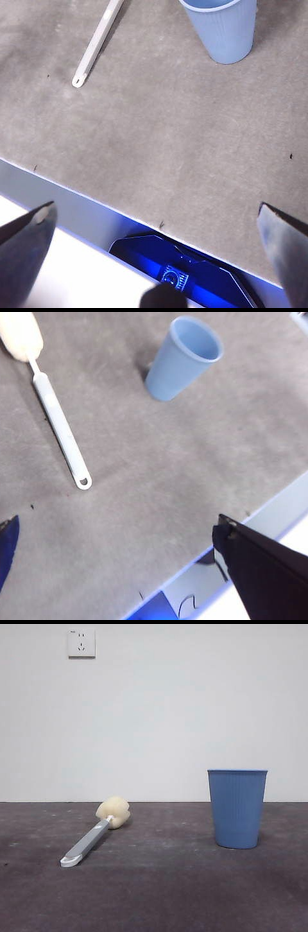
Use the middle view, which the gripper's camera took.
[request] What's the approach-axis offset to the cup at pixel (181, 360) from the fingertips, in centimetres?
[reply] Looks like 32.3 centimetres.
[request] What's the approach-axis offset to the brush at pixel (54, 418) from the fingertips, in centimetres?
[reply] Looks like 26.7 centimetres.
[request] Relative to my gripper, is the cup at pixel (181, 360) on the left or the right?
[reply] Going by the photo, right.
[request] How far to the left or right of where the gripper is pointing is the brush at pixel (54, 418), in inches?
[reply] It's 3.3 inches to the left.
